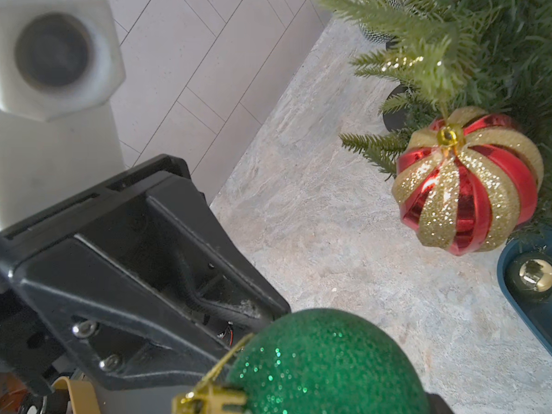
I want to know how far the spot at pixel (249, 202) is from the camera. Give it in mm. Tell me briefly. 744 mm.
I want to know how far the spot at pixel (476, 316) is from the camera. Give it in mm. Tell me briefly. 385 mm.
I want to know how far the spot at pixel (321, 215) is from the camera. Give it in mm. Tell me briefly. 607 mm.
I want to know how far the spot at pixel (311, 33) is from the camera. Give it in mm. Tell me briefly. 849 mm.
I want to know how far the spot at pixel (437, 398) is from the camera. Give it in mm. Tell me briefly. 70 mm.
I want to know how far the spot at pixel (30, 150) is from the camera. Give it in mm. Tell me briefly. 131 mm.
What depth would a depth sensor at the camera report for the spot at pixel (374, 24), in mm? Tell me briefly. 178 mm, roughly.
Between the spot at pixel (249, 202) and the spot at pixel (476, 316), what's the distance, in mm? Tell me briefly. Straight line: 510 mm.
